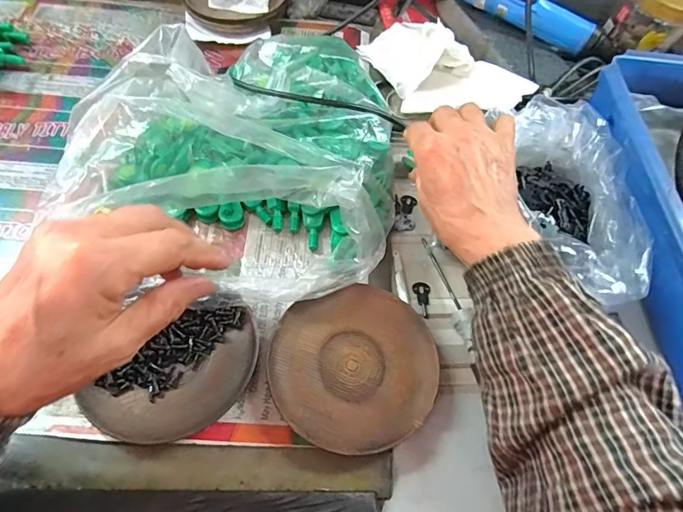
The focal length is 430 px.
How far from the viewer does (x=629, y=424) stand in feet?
0.720

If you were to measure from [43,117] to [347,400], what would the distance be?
1.264 feet

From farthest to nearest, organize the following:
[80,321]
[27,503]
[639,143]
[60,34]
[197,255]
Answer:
[60,34] > [639,143] > [27,503] > [197,255] > [80,321]

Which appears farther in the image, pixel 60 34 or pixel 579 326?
pixel 60 34

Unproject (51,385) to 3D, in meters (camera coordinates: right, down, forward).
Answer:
(-0.123, 0.055, 0.182)

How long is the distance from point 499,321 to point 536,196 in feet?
0.525

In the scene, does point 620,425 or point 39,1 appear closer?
point 620,425

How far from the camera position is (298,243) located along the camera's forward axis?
1.170 ft

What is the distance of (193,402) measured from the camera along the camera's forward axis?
27.8cm

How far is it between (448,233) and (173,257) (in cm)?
17.5

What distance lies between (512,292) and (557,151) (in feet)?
0.704

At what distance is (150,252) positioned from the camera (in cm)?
19.6

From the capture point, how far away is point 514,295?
25.4 centimetres

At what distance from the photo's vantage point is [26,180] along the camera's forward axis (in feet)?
1.224

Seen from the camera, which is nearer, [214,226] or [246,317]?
[246,317]

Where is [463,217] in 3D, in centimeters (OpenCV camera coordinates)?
(8.0, -2.5, 28.2)

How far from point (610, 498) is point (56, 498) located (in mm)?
301

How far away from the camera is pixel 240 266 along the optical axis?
344 millimetres

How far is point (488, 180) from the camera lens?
0.289 m

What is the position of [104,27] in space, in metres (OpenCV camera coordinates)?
(-0.264, -0.255, 0.479)

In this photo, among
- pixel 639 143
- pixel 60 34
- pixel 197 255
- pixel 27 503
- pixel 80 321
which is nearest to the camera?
pixel 80 321

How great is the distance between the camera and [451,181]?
0.287 metres

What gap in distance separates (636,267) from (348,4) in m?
0.434
